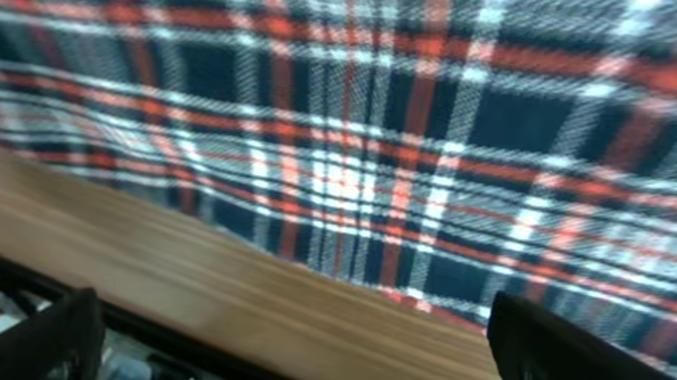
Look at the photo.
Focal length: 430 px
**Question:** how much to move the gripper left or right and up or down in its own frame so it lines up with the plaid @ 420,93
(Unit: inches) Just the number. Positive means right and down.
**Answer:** (1.1, -1.6)

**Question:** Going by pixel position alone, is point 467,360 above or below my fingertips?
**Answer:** below

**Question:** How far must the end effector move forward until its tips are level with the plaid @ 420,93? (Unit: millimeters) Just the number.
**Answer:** 32

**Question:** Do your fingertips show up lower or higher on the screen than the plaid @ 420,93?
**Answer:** lower

